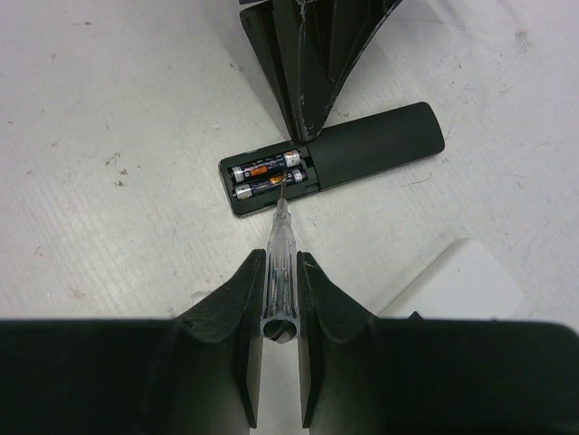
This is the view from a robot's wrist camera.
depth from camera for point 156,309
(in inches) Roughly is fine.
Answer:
8 in
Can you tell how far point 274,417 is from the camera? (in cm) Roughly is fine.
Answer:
20 cm
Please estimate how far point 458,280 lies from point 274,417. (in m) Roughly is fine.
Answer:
0.13 m
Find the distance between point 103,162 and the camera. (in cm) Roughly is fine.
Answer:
22 cm
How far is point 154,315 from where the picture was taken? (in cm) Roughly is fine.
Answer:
20 cm
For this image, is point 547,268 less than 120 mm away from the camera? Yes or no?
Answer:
no
